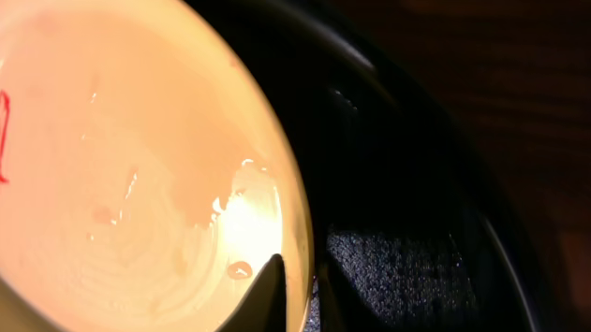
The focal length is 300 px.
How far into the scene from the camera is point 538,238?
97mm

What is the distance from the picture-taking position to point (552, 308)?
99mm

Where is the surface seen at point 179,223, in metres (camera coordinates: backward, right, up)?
(-0.116, -0.045, -0.022)

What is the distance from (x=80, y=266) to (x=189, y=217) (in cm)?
6.5

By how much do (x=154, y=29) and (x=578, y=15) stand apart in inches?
4.96

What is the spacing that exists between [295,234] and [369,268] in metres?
0.030

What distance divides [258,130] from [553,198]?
95 mm

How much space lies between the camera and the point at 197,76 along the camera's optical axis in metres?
0.101

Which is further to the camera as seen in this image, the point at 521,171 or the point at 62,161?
the point at 62,161

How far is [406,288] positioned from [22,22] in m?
0.172

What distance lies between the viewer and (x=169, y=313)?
0.418ft

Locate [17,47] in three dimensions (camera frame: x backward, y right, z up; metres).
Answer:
(-0.115, -0.107, 0.046)

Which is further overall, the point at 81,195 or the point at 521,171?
the point at 81,195

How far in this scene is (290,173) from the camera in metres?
0.102

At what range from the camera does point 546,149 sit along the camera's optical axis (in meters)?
0.092

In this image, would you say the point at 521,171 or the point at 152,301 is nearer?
the point at 521,171

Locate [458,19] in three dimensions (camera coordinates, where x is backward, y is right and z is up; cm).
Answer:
(-8.9, 4.8, 4.3)

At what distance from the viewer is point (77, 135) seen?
11.8 centimetres

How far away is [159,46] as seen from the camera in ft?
0.333

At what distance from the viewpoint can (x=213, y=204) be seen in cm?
11.1

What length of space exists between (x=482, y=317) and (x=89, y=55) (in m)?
0.167
